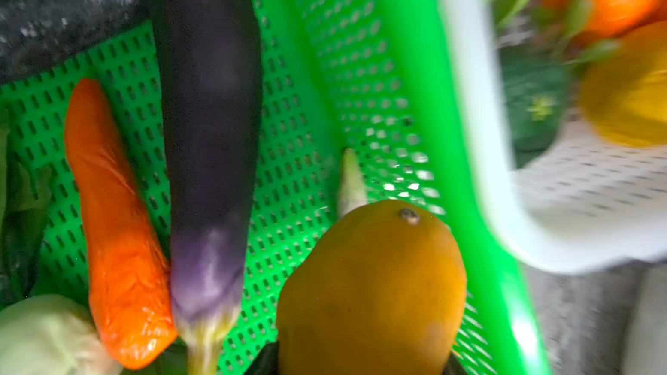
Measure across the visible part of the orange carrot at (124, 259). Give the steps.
Actual size ≈ 14.0 cm
Opposite edges: (98, 82), (141, 367)
Size in the image = √((141 - 98)² + (367 - 82)²) = 288 px
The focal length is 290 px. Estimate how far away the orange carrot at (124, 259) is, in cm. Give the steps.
Depth = focal length × actual size / size in the image = 290 × 14.0 / 288 = 14.1 cm
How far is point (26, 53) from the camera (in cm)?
13.3
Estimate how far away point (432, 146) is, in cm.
10.9
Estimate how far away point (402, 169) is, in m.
0.13
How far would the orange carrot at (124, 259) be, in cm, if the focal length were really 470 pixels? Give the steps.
Depth = focal length × actual size / size in the image = 470 × 14.0 / 288 = 22.8 cm
